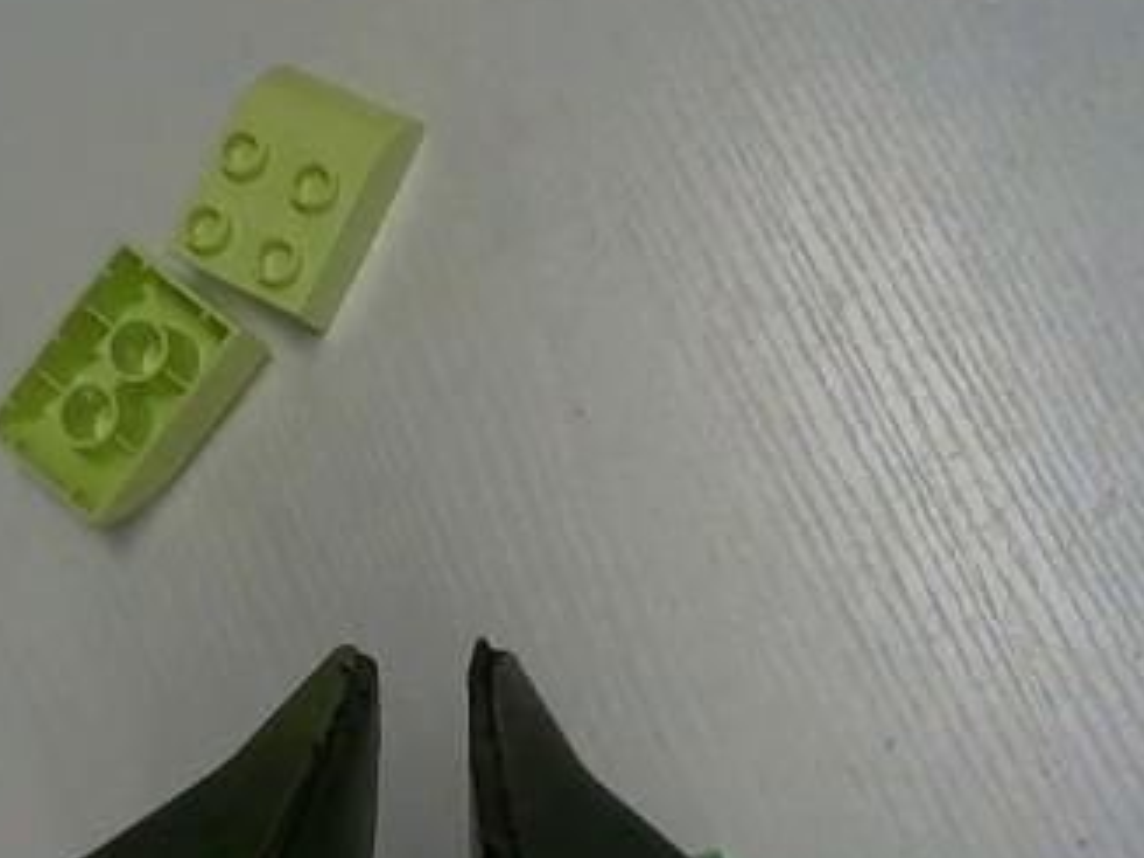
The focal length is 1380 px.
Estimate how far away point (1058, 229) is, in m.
0.260
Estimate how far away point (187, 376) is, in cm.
27.4
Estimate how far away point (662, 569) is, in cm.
26.8
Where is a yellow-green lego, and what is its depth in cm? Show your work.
Pixel: (148, 365)
Opposite edges: (54, 489), (197, 295)
Size in the image = √((197 - 54)² + (489 - 295)²) = 241 px
True size ≈ 4.8 cm
Distance from the camera = focal length × true size / size in the image = 1380 × 4.8 / 241 = 27.5 cm
